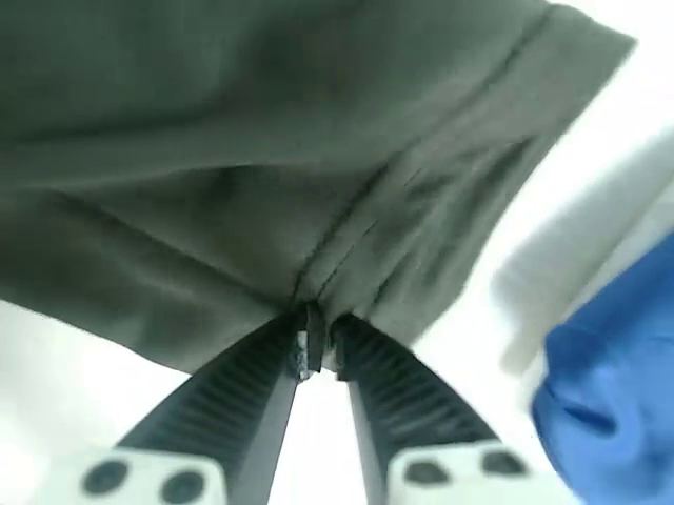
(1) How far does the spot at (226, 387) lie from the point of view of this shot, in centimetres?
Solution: 10.0 centimetres
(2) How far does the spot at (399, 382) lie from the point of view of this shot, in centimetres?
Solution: 10.2 centimetres
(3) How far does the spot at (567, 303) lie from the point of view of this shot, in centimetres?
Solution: 17.5 centimetres
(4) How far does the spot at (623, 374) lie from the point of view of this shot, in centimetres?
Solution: 13.3 centimetres
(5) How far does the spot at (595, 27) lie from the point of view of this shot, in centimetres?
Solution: 13.4 centimetres
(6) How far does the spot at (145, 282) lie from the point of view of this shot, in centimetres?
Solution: 17.2 centimetres
